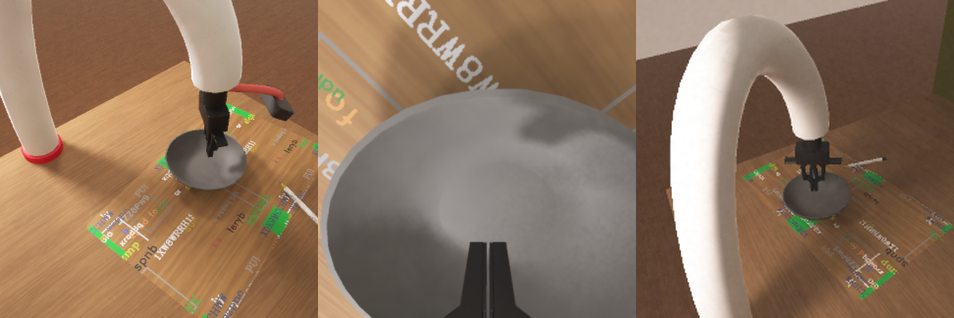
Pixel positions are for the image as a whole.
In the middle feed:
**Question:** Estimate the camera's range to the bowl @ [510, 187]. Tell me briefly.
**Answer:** Roughly 0.174 meters from the viewpoint.

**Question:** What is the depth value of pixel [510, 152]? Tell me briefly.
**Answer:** Estimated at 0.164 meters.

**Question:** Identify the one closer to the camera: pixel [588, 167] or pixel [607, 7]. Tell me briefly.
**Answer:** Going with pixel [607, 7].

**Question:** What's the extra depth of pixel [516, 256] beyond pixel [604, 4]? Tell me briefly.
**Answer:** 0.064 meters.

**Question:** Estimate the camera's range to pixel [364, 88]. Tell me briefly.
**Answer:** Estimated at 0.157 meters.

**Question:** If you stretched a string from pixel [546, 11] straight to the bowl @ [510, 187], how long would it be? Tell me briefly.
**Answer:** Close to 0.090 meters.

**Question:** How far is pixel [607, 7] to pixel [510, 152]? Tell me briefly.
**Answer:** About 0.080 meters apart.

